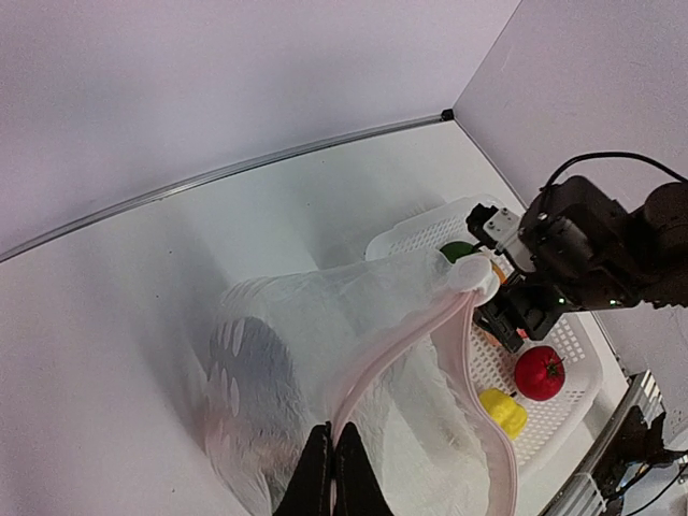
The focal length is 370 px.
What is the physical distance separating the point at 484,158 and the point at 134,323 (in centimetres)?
70.9

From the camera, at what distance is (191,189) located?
1.691 ft

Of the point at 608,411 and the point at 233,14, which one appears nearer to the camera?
the point at 233,14

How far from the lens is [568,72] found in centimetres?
52.1

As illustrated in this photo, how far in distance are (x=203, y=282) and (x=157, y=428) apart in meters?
0.195

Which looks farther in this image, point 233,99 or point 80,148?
point 233,99

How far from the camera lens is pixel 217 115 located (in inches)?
18.31

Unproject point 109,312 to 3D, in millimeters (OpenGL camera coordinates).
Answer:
(-286, -77, -401)

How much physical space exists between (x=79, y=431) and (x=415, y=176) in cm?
65.1

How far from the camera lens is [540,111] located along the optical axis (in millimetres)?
605

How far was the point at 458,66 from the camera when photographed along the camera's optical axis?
64.3 cm

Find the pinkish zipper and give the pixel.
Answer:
[398, 349]

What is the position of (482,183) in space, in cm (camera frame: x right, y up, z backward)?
(29.8, 13.7, -68.5)

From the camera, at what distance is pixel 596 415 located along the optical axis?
1.658 feet

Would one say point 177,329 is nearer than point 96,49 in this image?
No

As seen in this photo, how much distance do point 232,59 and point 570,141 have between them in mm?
602

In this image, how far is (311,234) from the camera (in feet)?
1.732

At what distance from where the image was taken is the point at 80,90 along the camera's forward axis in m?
0.308
